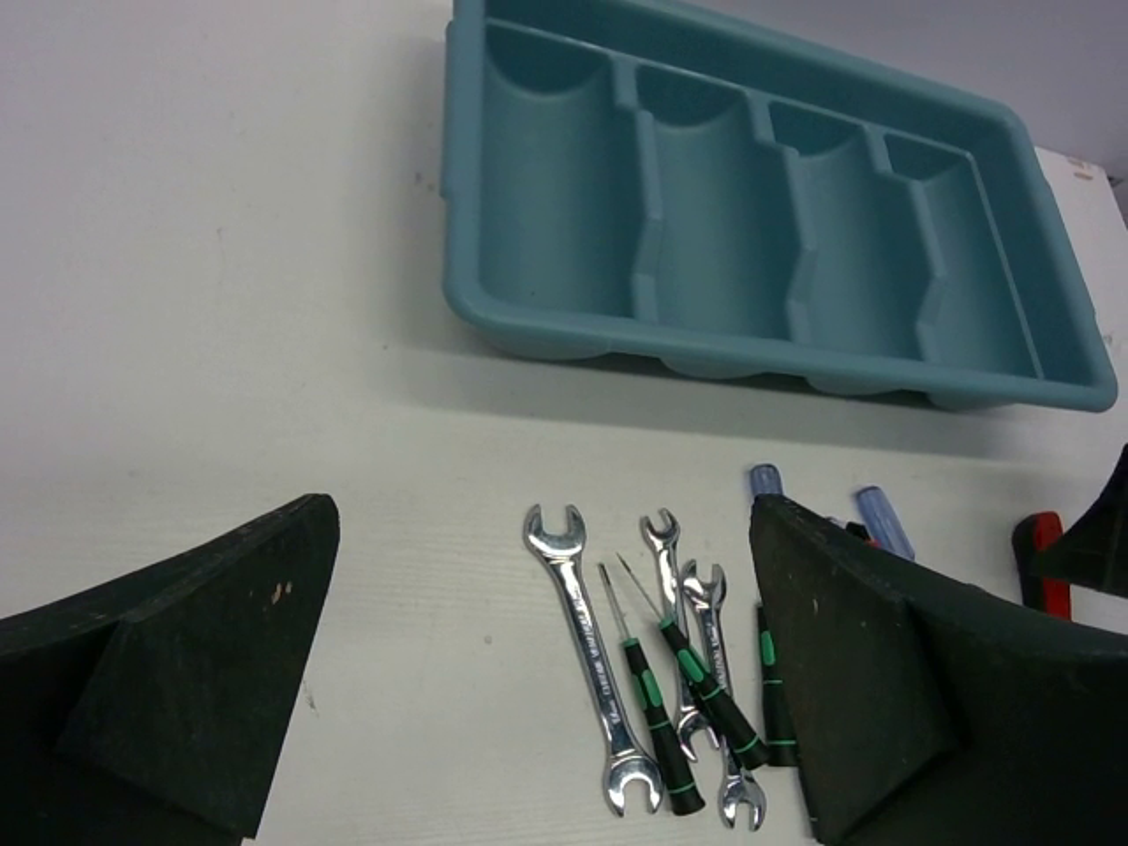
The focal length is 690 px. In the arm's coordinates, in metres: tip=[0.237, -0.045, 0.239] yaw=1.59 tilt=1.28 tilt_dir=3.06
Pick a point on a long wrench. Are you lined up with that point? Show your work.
Long wrench: at (557, 550)
Spot straight below the gripper: (408, 627)
Offset right in the image ≈ 0.083 m
Offset up in the image ≈ 0.047 m
Image right, in the arm's axes = (cos(yaw), sin(yaw)) = (cos(1.59), sin(1.59)) = (-0.019, 1.000)
Image up, in the arm's axes = (-sin(yaw), cos(yaw)) = (-1.000, -0.019)
Move = offset right · image right + offset up · image up = 0.083 · (-0.019, 1.000) + 0.047 · (-1.000, -0.019) = (-0.049, 0.082) m
Goal = tip + move = (0.237, -0.045) + (-0.049, 0.082) = (0.188, 0.037) m
Distance to move = √((-0.049)² + 0.082²) = 0.096 m
Lined up (within 0.02 m)? 0.096 ≥ 0.02, so no
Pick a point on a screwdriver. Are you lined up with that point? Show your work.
Screwdriver: at (718, 705)
Spot straight below the gripper: (408, 627)
Offset right in the image ≈ 0.178 m
Offset up in the image ≈ -0.040 m
Image right, in the arm's axes = (cos(yaw), sin(yaw)) = (cos(1.59), sin(1.59)) = (-0.019, 1.000)
Image up, in the arm's axes = (-sin(yaw), cos(yaw)) = (-1.000, -0.019)
Move = offset right · image right + offset up · image up = 0.178 · (-0.019, 1.000) + (-0.040) · (-1.000, -0.019) = (0.037, 0.179) m
Goal = tip + move = (0.237, -0.045) + (0.037, 0.179) = (0.274, 0.134) m
Distance to move = √(0.037² + 0.179²) = 0.183 m
Lined up (within 0.02 m)? 0.183 ≥ 0.02, so no
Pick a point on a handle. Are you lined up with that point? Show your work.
Handle: at (781, 749)
Spot straight below the gripper: (408, 627)
Offset right in the image ≈ 0.223 m
Offset up in the image ≈ -0.065 m
Image right, in the arm's axes = (cos(yaw), sin(yaw)) = (cos(1.59), sin(1.59)) = (-0.019, 1.000)
Image up, in the arm's axes = (-sin(yaw), cos(yaw)) = (-1.000, -0.019)
Move = offset right · image right + offset up · image up = 0.223 · (-0.019, 1.000) + (-0.065) · (-1.000, -0.019) = (0.061, 0.224) m
Goal = tip + move = (0.237, -0.045) + (0.061, 0.224) = (0.298, 0.179) m
Distance to move = √(0.061² + 0.224²) = 0.232 m
Lined up (within 0.02 m)? 0.232 ≥ 0.02, so no
